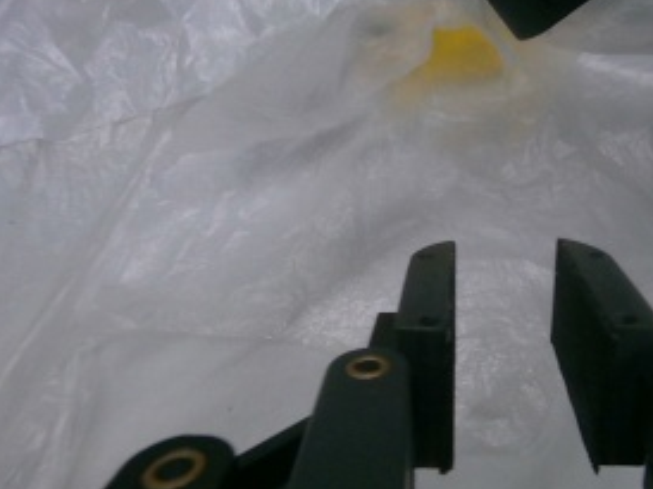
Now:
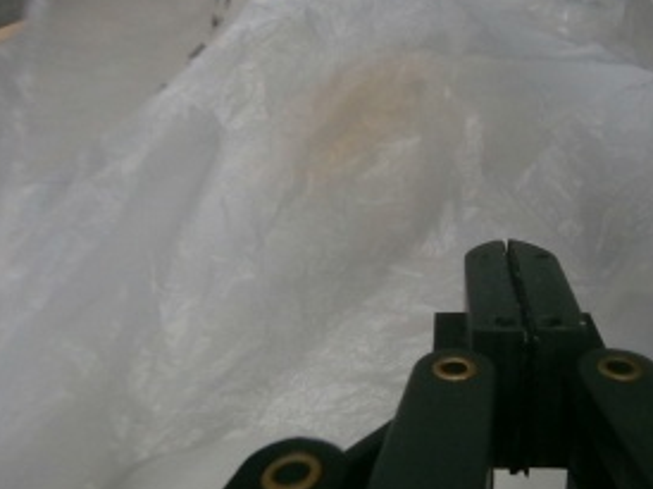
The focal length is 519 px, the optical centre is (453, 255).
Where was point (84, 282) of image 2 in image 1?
[62, 132]
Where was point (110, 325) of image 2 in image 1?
[78, 173]
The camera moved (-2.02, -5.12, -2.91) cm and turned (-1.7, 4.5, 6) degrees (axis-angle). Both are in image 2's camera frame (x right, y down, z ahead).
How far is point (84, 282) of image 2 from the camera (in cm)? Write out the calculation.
Same point in image 1: (62, 132)
Lens distortion: small
Without the rotation = (62, 132) rotated by (1.7, -4.5, -6) degrees = (-22, 154)
Parallax in y = 154 − 282 = -128 px
Pixels from centre = 154 − 255 = -101 px
Depth = (focal length × move down − pixels from centre × move ahead) ÷ parallax = (519 × (-5.12) − (-101) × (-2.91)) ÷ (-128) = (-2657.28 − 293.91) ÷ (-128) = -2951.19 ÷ (-128) = 23.1 cm
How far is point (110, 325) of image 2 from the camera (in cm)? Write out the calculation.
Same point in image 1: (78, 173)
Lens distortion: small
Without the rotation = (78, 173) rotated by (1.7, -4.5, -6) degrees = (2, 196)
Parallax in y = 196 − 325 = -129 px
Pixels from centre = 196 − 255 = -59 px
Depth = (focal length × move down − pixels from centre × move ahead) ÷ parallax = (519 × (-5.12) − (-59) × (-2.91)) ÷ (-129) = (-2657.28 − 171.69) ÷ (-129) = -2828.97 ÷ (-129) = 21.9 cm
